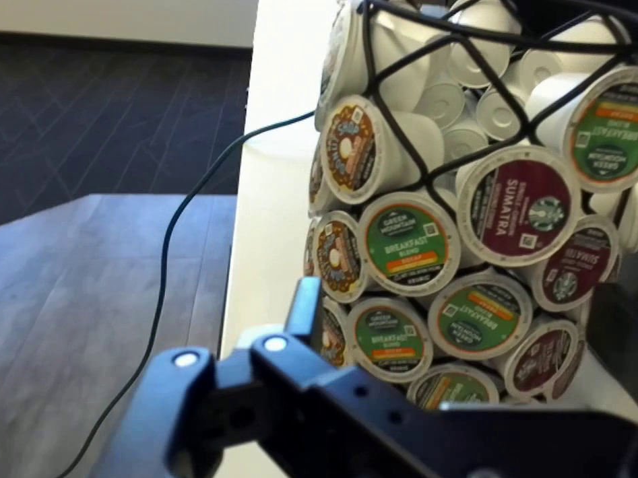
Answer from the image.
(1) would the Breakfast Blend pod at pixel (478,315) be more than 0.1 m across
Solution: nope
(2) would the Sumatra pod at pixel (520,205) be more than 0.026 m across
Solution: yep
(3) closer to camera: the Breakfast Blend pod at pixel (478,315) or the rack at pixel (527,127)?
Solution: the rack
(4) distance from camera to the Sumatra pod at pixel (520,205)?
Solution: 19.6 cm
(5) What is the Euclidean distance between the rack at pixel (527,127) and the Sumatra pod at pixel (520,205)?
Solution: 3.1 cm
